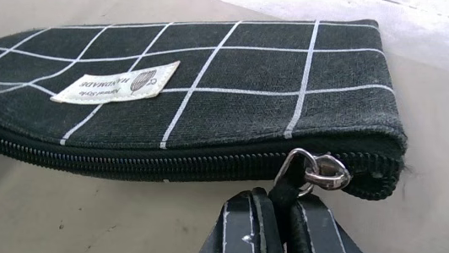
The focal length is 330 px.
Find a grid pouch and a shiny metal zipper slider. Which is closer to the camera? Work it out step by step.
Grid pouch: pixel (257, 91), depth ≈ 11.7 cm
Shiny metal zipper slider: pixel (327, 173), depth ≈ 8.7 cm
Compare the depths: 8.7 < 11.7
Answer: shiny metal zipper slider
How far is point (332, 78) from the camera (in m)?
0.120
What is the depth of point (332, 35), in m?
0.148
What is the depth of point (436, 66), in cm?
15.0
